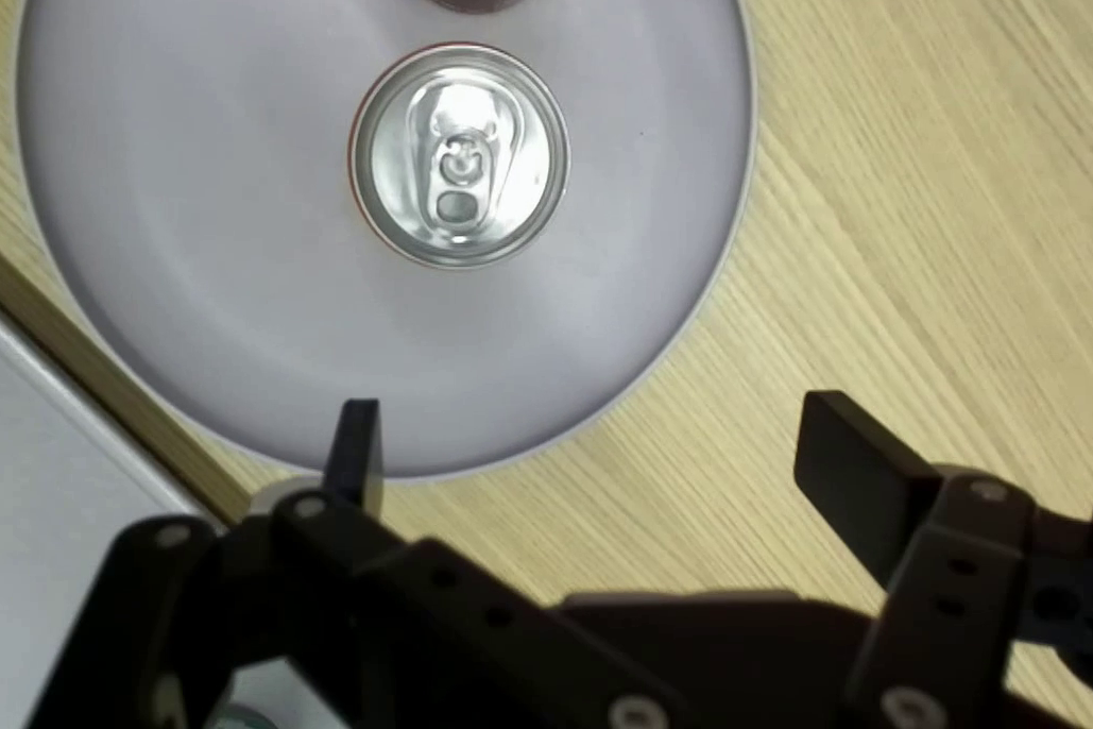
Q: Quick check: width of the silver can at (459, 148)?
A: The true width of the silver can at (459, 148) is 5.6 centimeters.
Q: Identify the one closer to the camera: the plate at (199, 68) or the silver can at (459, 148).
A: Of the plate at (199, 68) and the silver can at (459, 148), the camera is closer to the silver can.
